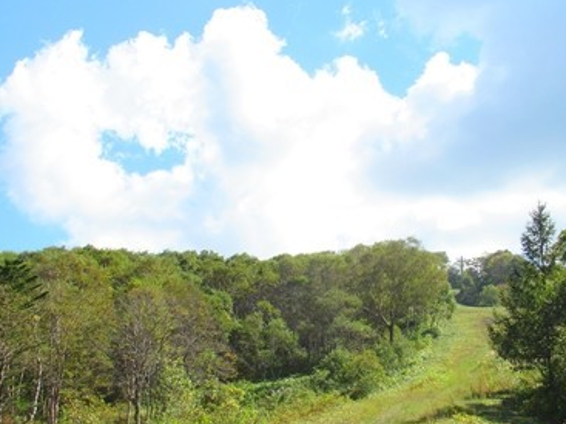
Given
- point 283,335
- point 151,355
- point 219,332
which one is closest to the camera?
point 151,355

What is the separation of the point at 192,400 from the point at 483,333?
54293mm

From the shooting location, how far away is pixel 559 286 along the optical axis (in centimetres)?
2854

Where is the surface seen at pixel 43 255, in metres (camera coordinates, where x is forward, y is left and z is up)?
(66.17, 26.91, -5.16)

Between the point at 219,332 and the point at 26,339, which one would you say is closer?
the point at 26,339

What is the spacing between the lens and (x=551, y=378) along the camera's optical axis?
26.9m

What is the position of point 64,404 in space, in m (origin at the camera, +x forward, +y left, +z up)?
(45.22, 17.38, -15.50)

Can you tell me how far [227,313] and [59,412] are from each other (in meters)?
27.2

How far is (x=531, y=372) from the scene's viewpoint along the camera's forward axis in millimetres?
33683

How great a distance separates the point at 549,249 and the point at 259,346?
38.4 m

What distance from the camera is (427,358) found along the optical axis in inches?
2217

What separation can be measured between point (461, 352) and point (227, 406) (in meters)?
42.0

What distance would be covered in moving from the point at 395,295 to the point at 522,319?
3301 cm

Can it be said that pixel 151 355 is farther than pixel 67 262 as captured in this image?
No

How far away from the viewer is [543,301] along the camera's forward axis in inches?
1133

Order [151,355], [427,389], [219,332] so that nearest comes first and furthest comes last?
[151,355]
[427,389]
[219,332]

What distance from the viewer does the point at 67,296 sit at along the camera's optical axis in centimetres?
4252

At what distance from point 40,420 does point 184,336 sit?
38.1 feet

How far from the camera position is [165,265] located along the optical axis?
7693 cm

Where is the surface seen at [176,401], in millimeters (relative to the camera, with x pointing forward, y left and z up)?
(30790, 5849, -10547)

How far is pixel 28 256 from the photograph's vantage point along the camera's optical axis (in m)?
68.4

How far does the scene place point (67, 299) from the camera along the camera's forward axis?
1652 inches

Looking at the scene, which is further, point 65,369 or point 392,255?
point 392,255
